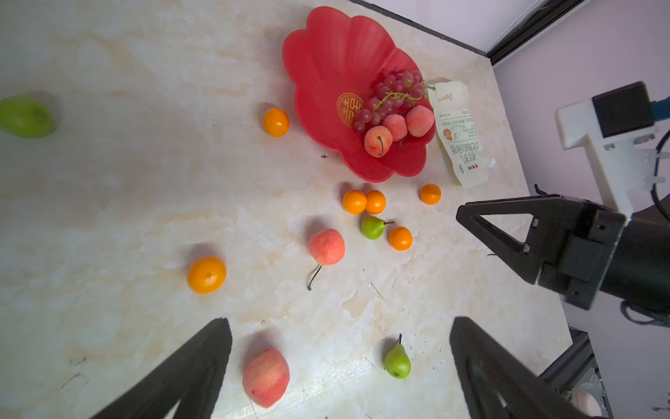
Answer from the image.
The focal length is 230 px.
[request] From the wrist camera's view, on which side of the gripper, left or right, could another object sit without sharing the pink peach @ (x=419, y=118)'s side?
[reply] left
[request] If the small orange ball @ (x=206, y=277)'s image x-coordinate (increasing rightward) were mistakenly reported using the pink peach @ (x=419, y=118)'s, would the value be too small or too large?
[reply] too large
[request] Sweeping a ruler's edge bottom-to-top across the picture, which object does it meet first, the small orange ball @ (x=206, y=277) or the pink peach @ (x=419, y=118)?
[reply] the small orange ball
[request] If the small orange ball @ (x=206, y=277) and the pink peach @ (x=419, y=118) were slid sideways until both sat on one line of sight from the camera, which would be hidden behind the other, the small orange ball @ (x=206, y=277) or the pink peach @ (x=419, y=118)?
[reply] the pink peach
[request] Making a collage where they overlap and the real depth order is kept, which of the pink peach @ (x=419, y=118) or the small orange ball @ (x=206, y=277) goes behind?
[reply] the pink peach
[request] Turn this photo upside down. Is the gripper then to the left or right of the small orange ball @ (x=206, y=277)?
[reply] left
